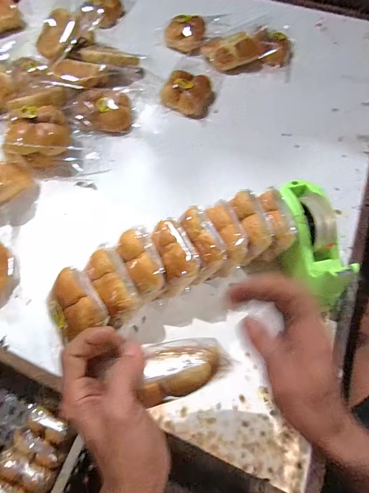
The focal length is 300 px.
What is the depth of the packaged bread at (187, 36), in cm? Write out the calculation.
Edge pixels: (164, 34), (205, 34)
Physical size ≈ 11.1 cm
Apparent size = 205 − 164 = 41 px
Depth = focal length × physical size ÷ apparent size = 300 × 11.1 ÷ 41 = 81.2 cm
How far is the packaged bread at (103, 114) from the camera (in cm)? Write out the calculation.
Edge pixels: (74, 111), (133, 111)
Physical size ≈ 13.0 cm
Apparent size = 133 − 74 = 59 px
Depth = focal length × physical size ÷ apparent size = 300 × 13.0 ÷ 59 = 66.1 cm
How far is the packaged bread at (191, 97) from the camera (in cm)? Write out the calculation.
Edge pixels: (165, 82), (212, 104)
Physical size ≈ 12.1 cm
Apparent size = √((212 − 165)² + (104 − 82)²) = 52 px
Depth = focal length × physical size ÷ apparent size = 300 × 12.1 ÷ 52 = 69.8 cm
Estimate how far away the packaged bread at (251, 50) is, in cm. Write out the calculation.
Edge pixels: (201, 55), (291, 43)
Physical size ≈ 23.9 cm
Apparent size = √((291 − 201)² + (55 − 43)²) = 91 px
Depth = focal length × physical size ÷ apparent size = 300 × 23.9 ÷ 91 = 78.8 cm
